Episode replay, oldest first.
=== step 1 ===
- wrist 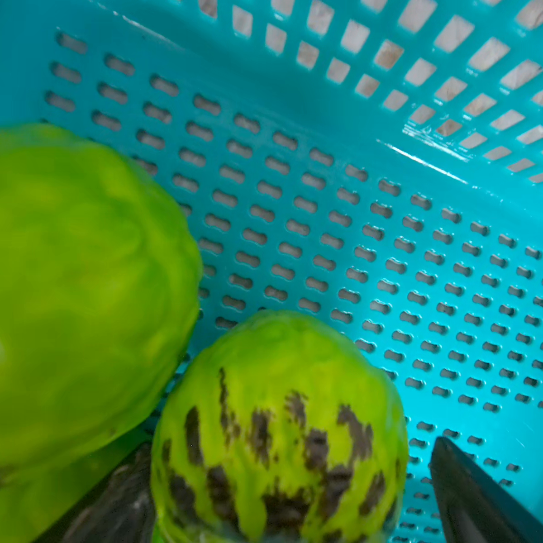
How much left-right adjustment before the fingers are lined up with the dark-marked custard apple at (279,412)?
left by 4 millimeters
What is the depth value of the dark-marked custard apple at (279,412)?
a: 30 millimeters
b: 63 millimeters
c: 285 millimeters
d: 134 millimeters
b: 63 millimeters
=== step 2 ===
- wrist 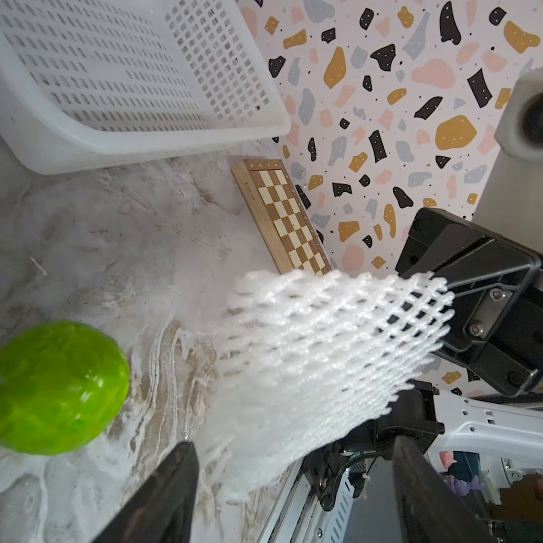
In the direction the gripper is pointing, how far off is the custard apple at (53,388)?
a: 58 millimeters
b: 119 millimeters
a: 58 millimeters
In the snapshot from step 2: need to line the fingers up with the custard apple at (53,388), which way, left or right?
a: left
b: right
a: left
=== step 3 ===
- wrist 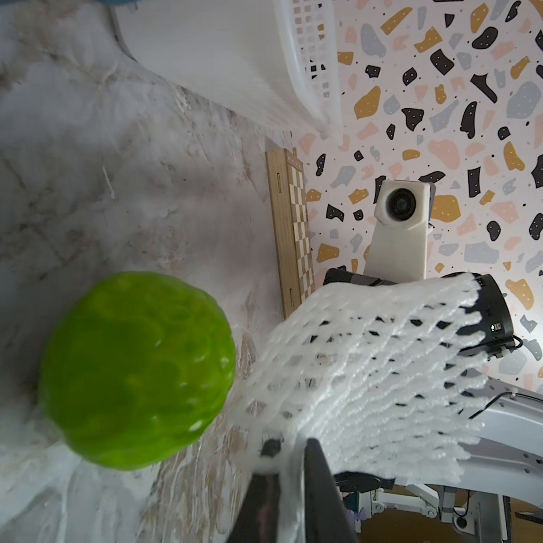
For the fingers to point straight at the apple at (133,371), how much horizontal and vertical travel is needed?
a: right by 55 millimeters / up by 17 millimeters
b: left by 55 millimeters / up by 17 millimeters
b: left by 55 millimeters / up by 17 millimeters
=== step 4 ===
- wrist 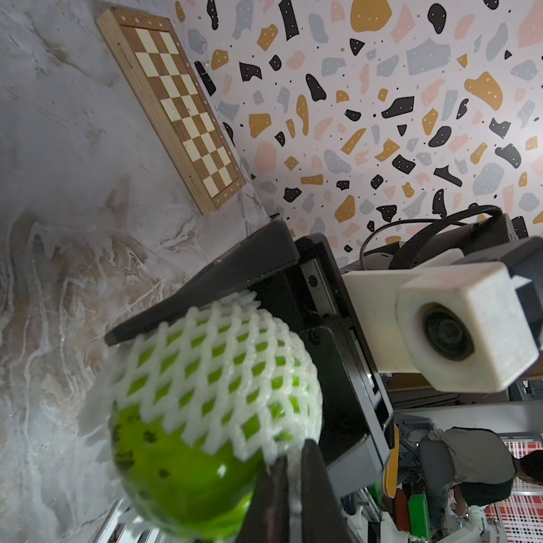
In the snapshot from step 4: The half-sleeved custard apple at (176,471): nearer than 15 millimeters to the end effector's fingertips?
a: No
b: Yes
a: No
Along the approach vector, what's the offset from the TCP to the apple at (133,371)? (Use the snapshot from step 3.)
17 millimeters
